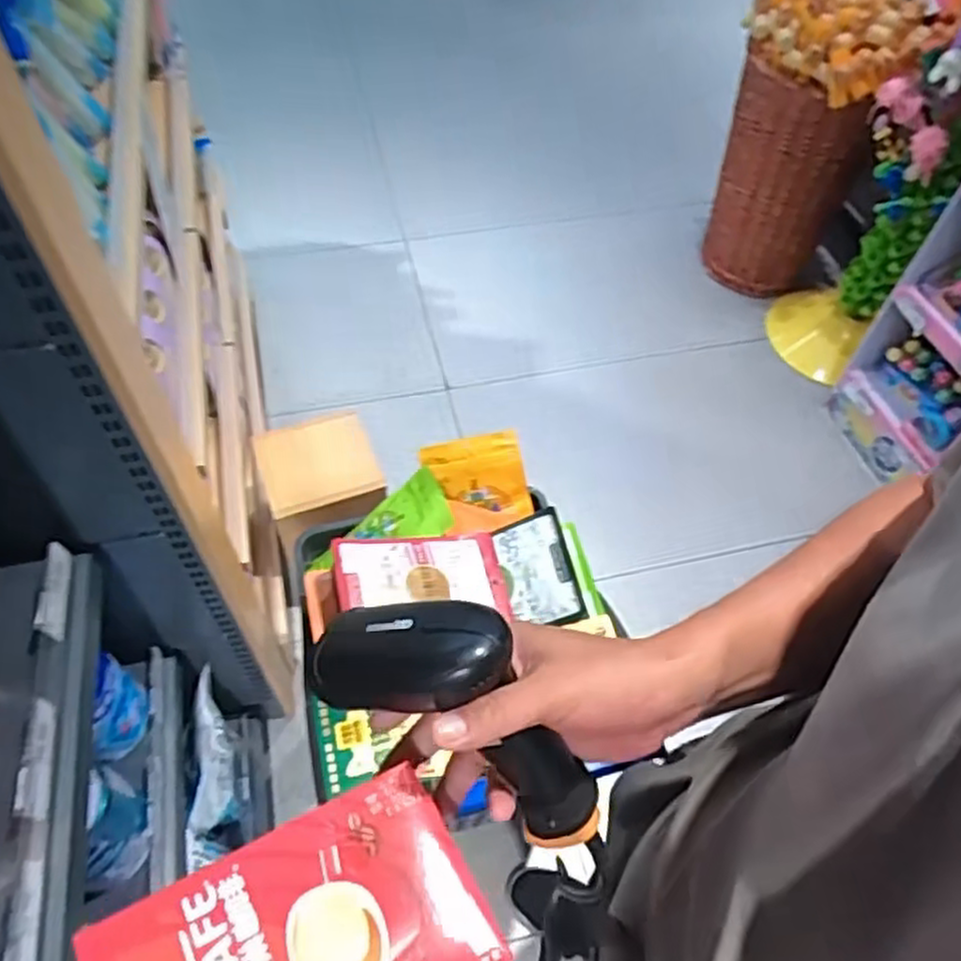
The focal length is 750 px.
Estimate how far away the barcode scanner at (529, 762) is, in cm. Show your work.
Edges: (317, 641), (597, 822)
Physical span: about 17.2 cm
Span in the image = sqrt((597 - 317)^2 + (822 - 641)^2) = 333 px
Distance from the camera = focal length * physical span / span in the image = 750 * 17.2 / 333 = 38.7 cm
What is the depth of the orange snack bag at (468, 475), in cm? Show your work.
Edges: (421, 466), (519, 443)
Physical span: about 14.6 cm
Span in the image = sqrt((519 - 421)^2 + (466 - 443)^2) = 101 px
Distance from the camera = focal length * physical span / span in the image = 750 * 14.6 / 101 = 108.4 cm
